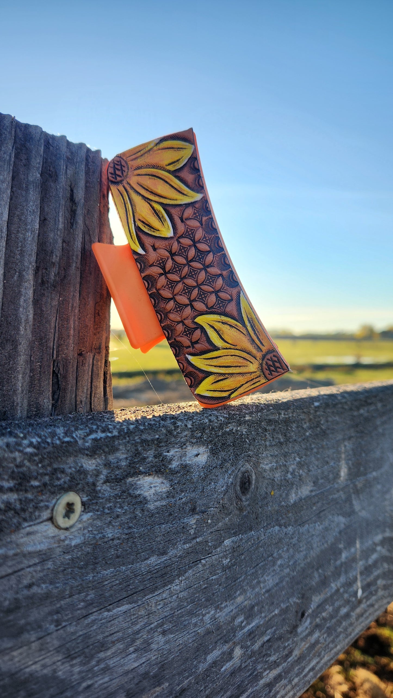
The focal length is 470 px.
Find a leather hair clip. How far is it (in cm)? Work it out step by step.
Position in the image: (183, 275)
Endpoints: (132, 149), (233, 399)
Span in pixels = sqrt((233 - 132)^2 + (399 - 149)^2) = 270 px
True span: about 9.5 cm
Distance from the camera = focal length * true span / span in pixels = 470 * 9.5 / 270 = 16.5 cm
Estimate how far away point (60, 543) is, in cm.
11.9
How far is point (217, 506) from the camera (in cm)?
15.5
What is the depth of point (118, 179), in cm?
16.7
